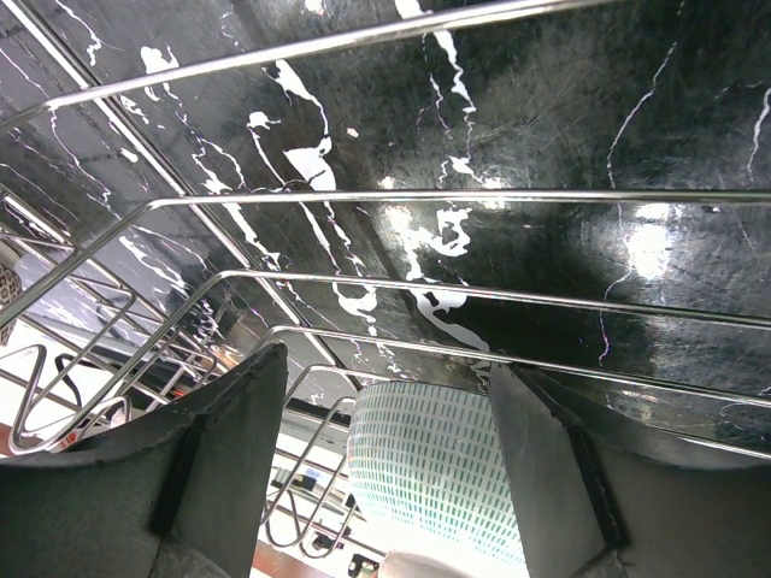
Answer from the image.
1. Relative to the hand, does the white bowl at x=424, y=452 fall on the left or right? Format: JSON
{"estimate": "right"}
